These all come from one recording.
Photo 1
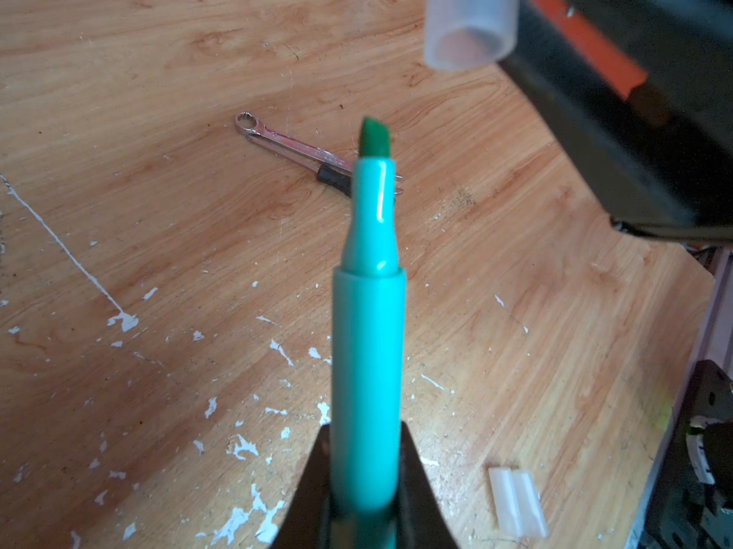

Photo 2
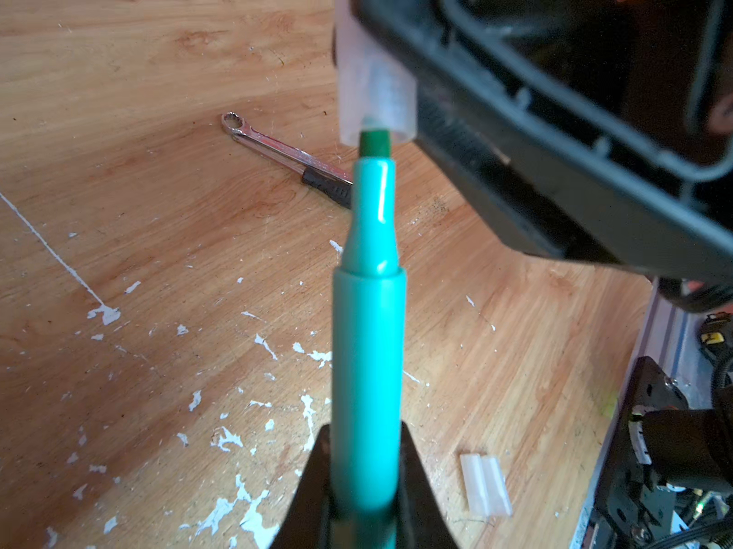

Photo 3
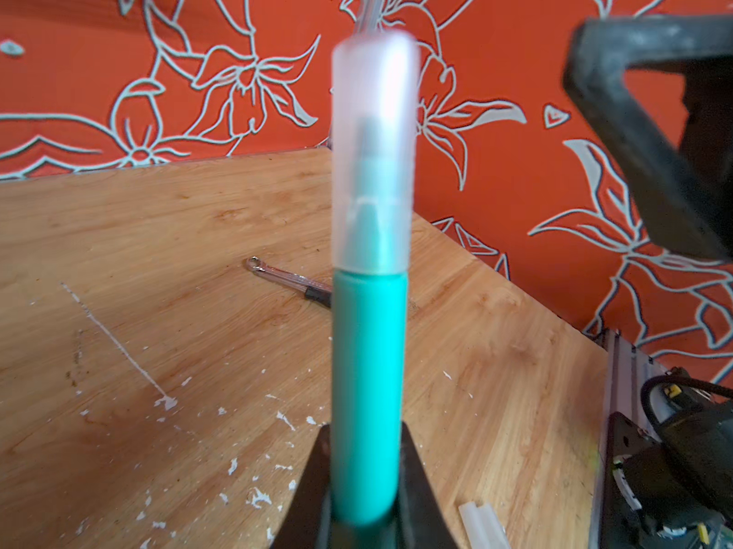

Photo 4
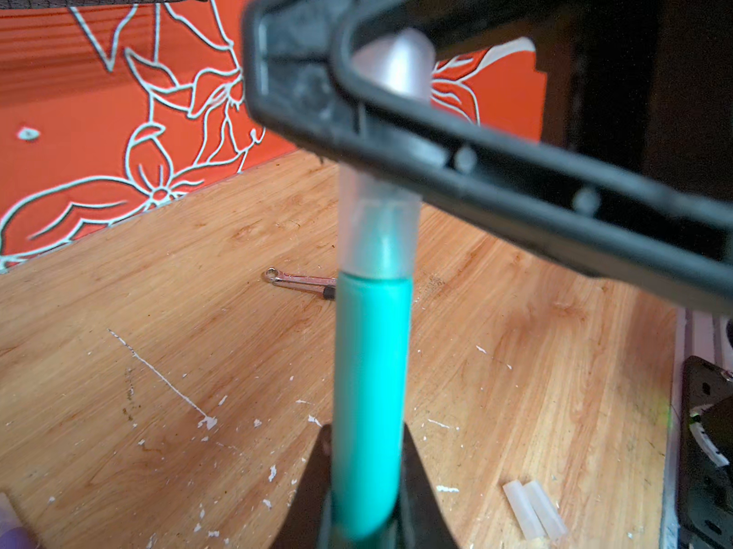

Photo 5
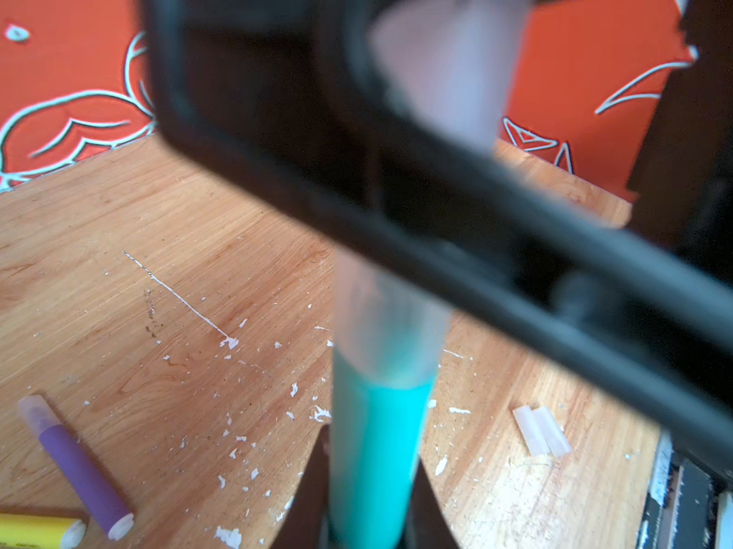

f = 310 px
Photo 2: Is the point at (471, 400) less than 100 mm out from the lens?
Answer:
no
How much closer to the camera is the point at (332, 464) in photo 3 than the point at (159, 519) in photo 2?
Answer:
108 mm
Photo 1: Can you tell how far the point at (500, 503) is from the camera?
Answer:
228 mm
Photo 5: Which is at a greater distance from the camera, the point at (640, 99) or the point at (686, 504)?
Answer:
the point at (640, 99)
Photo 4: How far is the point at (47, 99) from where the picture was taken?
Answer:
377 mm
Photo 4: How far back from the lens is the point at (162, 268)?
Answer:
418 mm
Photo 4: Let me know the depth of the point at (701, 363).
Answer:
374 mm
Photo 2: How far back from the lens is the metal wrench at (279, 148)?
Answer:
293 mm
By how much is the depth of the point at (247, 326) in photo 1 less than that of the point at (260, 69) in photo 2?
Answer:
105 mm
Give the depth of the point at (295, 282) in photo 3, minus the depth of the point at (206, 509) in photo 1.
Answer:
231 mm
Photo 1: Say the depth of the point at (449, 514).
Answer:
218 mm
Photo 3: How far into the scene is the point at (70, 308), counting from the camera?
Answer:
291 mm
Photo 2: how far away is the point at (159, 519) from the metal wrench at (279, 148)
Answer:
271 mm
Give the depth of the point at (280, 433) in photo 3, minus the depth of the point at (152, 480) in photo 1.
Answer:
103 mm
